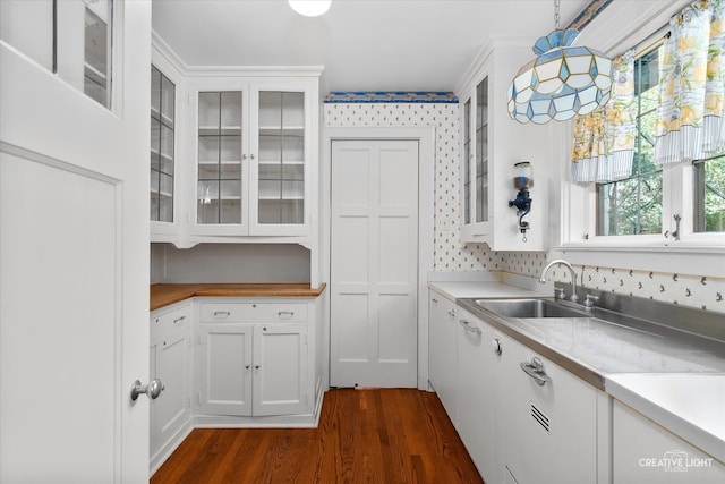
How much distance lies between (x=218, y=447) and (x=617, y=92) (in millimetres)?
2972

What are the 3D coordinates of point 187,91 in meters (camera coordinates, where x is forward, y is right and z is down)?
(2.50, -1.27, -1.09)

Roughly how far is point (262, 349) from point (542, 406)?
1.75 metres

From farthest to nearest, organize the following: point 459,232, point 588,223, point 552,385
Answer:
point 459,232 > point 588,223 > point 552,385

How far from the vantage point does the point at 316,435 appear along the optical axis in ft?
7.39

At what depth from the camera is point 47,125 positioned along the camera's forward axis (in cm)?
50

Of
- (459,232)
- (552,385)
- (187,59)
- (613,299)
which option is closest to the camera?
(552,385)

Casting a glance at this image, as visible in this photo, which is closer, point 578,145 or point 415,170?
point 578,145

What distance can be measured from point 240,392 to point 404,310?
143cm

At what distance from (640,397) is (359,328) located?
7.69 feet

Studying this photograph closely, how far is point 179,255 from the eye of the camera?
2.89 metres

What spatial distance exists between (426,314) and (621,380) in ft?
6.89

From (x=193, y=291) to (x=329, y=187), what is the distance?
1.34 m

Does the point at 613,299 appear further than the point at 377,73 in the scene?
No

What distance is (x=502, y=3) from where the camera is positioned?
186 centimetres

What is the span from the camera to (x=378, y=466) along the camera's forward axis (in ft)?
6.37

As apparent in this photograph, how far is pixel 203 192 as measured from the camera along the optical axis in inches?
99.2

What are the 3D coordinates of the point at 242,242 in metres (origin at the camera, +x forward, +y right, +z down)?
(2.53, -0.88, 0.00)

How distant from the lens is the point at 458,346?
2107mm

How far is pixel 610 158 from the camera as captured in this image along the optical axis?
178 centimetres

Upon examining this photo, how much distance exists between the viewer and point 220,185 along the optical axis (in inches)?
99.6

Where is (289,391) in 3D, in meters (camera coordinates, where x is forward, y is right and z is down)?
(2.35, -0.50, 1.02)

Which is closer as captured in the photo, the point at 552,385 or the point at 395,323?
the point at 552,385
